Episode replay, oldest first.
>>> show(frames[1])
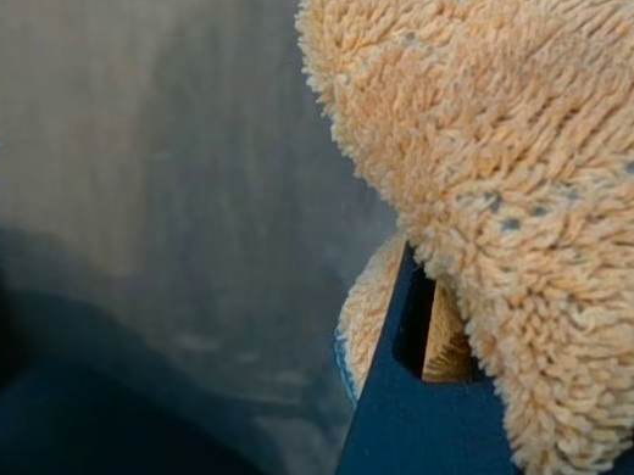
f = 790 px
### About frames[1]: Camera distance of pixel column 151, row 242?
50.1 cm

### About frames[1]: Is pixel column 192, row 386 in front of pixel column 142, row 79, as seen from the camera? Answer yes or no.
No

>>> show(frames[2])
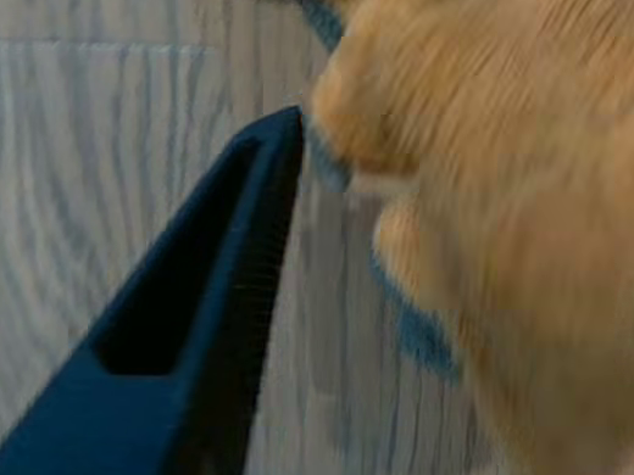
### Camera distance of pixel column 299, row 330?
22.2 cm

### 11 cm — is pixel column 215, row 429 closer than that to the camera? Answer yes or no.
Yes

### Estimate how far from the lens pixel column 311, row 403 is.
23.0 cm

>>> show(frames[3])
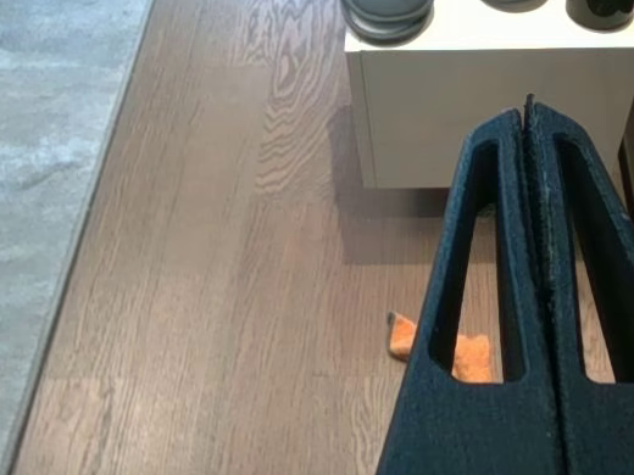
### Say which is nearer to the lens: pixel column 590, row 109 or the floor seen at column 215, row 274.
Pixel column 590, row 109

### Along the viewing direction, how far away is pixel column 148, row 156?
142.8 cm

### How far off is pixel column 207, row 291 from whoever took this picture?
127.2 cm

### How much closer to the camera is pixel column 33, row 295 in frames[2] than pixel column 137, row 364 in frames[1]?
31.6 cm

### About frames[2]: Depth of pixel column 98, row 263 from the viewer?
23.0 cm

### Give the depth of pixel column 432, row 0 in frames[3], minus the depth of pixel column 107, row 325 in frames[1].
40.6 cm

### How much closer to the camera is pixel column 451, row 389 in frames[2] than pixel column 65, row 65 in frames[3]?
135.7 cm

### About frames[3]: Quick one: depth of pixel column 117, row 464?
115.1 cm

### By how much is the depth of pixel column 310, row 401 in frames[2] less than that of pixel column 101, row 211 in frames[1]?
26.6 cm

